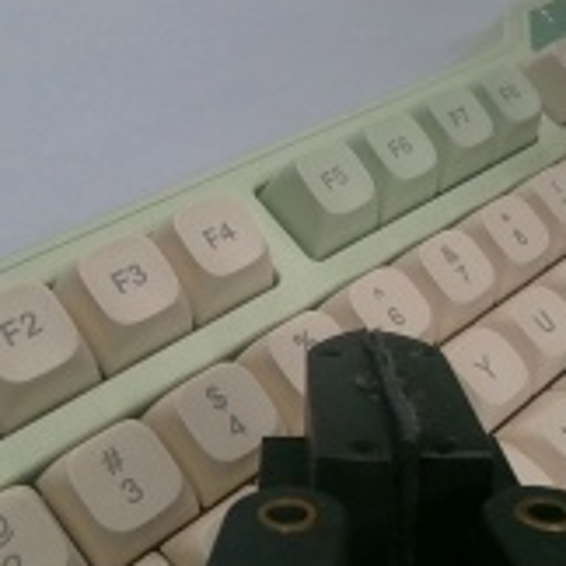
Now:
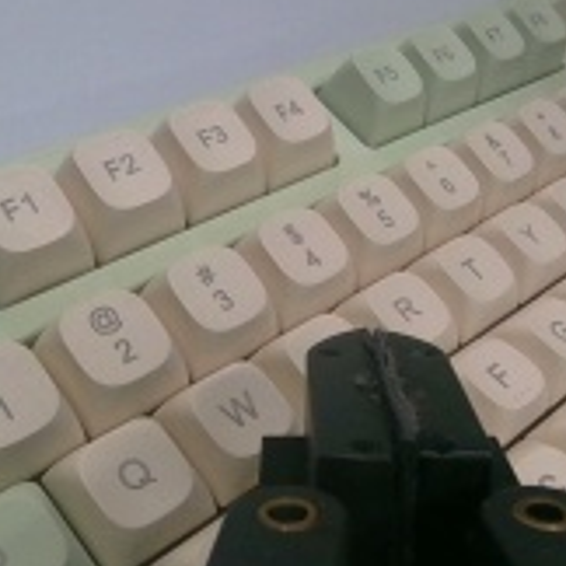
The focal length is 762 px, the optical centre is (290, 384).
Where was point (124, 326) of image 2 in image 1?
[13, 537]
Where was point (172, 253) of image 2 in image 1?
[85, 416]
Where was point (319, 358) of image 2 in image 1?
on the gripper
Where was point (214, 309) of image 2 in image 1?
[120, 504]
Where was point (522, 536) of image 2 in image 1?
on the gripper
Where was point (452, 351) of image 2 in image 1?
hidden
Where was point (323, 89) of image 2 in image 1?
[264, 191]
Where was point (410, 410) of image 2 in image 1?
on the gripper
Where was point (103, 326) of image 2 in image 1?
out of view
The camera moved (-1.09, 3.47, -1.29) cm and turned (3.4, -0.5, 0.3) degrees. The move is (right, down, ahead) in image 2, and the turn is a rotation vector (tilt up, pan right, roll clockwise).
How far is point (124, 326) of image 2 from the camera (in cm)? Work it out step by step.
In image 1: (13, 537)
Lens distortion: small
Corrected for the turn = (13, 537) rotated by (-3.4, 0.5, -0.3) degrees = (18, 586)
Shift in y = 586 − 326 = 260 px
Pixels from centre = 586 − 384 = 202 px
Depth = (focal length × move down − pixels from centre × move ahead) ÷ shift = (762 × 3.47 − 202 × (-1.29)) ÷ 260 = (2644.14 − (-260.58)) ÷ 260 = 2904.72 ÷ 260 = 11.2 cm
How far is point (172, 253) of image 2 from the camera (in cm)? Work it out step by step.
In image 1: (85, 416)
Lens distortion: small
Corrected for the turn = (85, 416) rotated by (-3.4, 0.5, -0.3) degrees = (92, 462)
Shift in y = 462 − 253 = 209 px
Pixels from centre = 462 − 384 = 78 px
Depth = (focal length × move down − pixels from centre × move ahead) ÷ shift = (762 × 3.47 − 78 × (-1.29)) ÷ 209 = (2644.14 − (-100.62)) ÷ 209 = 2744.76 ÷ 209 = 13.1 cm
